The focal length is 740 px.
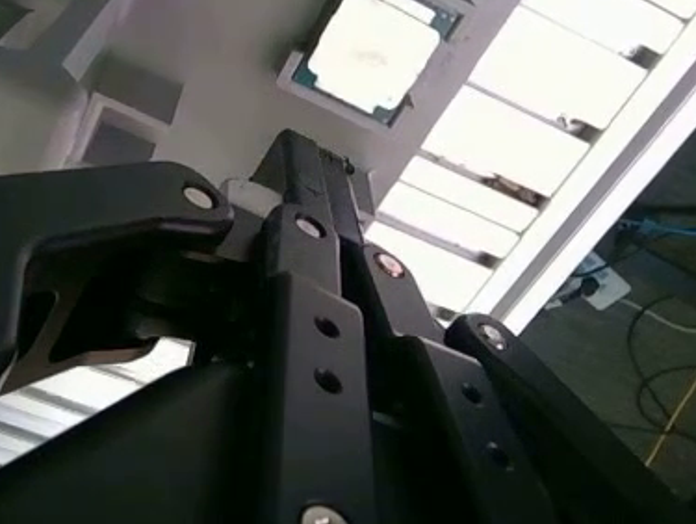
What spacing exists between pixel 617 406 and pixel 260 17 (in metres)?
1.56

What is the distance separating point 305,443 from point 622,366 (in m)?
1.64

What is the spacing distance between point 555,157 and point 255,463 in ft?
1.01

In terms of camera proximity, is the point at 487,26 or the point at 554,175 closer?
the point at 487,26

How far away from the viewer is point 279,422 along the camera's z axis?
76 mm

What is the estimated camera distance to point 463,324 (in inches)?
4.97

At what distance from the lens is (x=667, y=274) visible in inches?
55.51

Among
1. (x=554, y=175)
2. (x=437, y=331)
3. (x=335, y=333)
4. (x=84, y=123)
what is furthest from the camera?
(x=554, y=175)

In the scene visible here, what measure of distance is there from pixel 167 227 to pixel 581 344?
154.8cm

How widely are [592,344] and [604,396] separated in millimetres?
162

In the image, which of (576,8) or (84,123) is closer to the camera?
(84,123)

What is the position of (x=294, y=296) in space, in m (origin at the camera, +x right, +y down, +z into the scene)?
(-0.007, 0.004, 0.098)

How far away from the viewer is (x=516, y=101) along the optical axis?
0.34m

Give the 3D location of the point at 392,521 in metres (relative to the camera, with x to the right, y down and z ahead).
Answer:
(0.005, 0.028, 0.083)

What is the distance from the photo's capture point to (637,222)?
1.32 meters

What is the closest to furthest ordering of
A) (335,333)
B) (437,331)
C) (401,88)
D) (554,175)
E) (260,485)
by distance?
(260,485)
(335,333)
(437,331)
(401,88)
(554,175)

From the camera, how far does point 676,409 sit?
1.68 m

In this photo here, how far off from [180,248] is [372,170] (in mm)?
243

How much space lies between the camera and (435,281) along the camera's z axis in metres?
0.39

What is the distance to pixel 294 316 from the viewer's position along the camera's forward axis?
9.4cm

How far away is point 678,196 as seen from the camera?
134.7cm

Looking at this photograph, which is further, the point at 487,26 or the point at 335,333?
the point at 487,26

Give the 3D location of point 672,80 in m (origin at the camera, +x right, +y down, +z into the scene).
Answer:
(0.141, -0.080, 0.336)
